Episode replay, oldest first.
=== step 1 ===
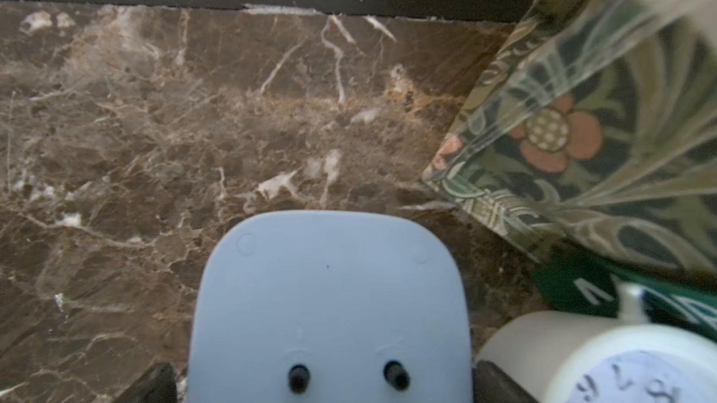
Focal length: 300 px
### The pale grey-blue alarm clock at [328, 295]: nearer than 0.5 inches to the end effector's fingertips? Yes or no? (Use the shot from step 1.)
No.

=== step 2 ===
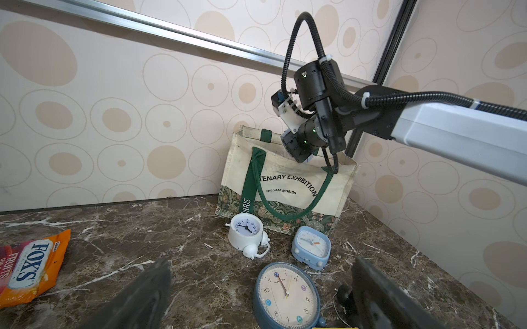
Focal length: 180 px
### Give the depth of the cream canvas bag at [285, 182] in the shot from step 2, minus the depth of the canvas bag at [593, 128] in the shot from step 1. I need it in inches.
15 inches.

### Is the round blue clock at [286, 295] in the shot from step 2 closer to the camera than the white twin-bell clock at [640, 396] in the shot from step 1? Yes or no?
No.

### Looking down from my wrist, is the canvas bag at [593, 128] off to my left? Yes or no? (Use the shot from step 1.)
No.

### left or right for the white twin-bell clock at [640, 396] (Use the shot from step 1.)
Right.

